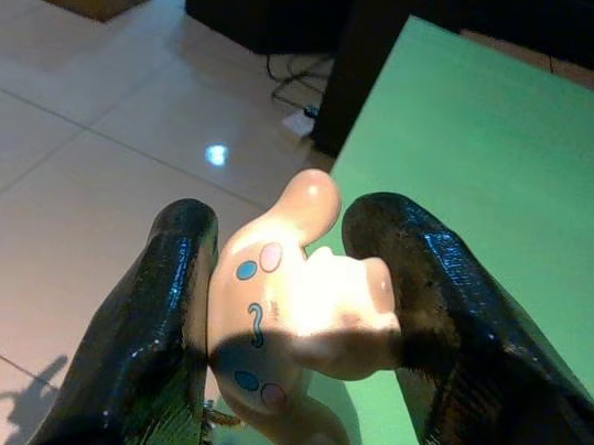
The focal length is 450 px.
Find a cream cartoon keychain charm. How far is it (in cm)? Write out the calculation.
Pixel: (291, 313)
Endpoints: (208, 314), (393, 314)
Span in the image = 393 - 208 = 185 px
Real span ≈ 3.1 cm
Depth = focal length * real span / span in the image = 450 * 3.1 / 185 = 7.5 cm
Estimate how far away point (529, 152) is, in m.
0.356
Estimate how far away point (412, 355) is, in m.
0.069
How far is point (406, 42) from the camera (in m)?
0.450
